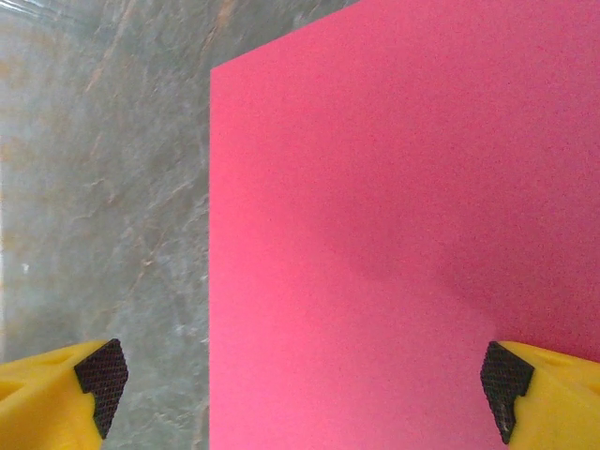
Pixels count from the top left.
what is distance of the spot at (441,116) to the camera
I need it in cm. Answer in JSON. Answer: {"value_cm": 10.4}
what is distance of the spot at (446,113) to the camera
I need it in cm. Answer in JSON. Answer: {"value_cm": 10.3}
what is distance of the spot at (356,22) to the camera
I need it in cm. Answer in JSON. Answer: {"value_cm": 12.3}
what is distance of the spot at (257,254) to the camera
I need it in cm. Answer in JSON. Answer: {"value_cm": 15.7}
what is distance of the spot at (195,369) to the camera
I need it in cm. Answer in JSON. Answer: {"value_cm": 19.0}
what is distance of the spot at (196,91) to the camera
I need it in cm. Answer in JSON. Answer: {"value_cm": 18.9}
